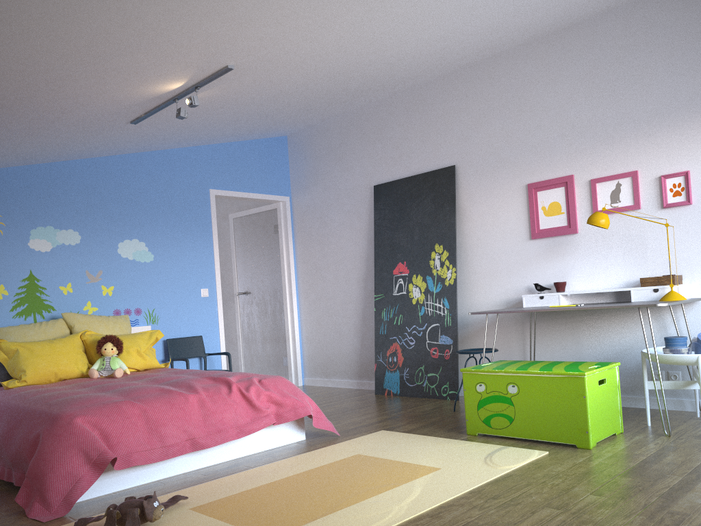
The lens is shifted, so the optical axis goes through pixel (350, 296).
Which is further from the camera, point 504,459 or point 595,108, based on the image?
point 595,108

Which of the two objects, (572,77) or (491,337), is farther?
(491,337)

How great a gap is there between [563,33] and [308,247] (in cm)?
330

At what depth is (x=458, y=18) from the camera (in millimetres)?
3534

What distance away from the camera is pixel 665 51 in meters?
4.07

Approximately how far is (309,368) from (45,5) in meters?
5.05

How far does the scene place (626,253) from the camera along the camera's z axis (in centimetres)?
430

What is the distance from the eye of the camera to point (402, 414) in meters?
4.68

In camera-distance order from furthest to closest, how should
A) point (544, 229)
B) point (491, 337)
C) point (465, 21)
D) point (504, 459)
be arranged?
1. point (491, 337)
2. point (544, 229)
3. point (465, 21)
4. point (504, 459)

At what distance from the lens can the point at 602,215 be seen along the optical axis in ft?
13.1

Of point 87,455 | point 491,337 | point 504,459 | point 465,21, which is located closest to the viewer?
point 87,455

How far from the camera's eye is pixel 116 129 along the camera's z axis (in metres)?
4.35

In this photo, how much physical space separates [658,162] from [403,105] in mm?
2384

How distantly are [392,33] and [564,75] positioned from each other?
5.67 ft

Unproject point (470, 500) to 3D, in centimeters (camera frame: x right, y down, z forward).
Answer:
(51, 87, 260)

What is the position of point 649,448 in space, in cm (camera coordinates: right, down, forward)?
(158, 81, 320)

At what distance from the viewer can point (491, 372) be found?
366 cm

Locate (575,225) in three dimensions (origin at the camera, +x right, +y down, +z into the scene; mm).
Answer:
(1681, -528, 4532)

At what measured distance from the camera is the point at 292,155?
6.81 meters

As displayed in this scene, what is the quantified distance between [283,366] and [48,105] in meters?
4.11

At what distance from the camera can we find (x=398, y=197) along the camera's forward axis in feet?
18.7

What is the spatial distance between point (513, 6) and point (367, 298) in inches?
124

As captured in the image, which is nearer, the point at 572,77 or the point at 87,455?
the point at 87,455
